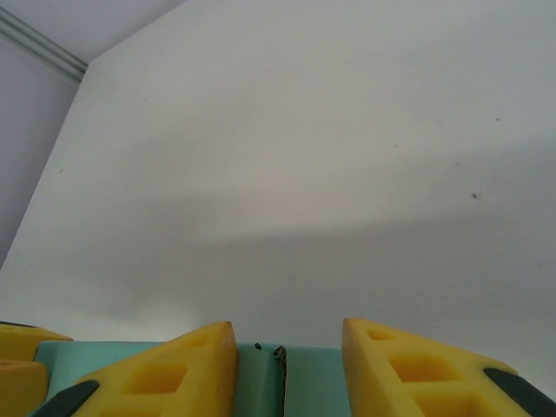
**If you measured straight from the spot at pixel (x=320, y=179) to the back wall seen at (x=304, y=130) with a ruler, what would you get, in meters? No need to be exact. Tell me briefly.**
0.05 m

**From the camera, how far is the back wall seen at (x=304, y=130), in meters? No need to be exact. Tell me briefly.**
The depth is 0.25 m.

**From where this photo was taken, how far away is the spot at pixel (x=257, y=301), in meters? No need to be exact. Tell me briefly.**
Its depth is about 0.22 m.

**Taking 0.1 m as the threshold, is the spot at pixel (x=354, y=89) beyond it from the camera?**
yes

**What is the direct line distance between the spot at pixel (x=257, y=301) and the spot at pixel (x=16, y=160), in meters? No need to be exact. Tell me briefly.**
The distance is about 0.57 m.

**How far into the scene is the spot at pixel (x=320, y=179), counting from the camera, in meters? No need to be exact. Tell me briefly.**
Around 0.23 m.

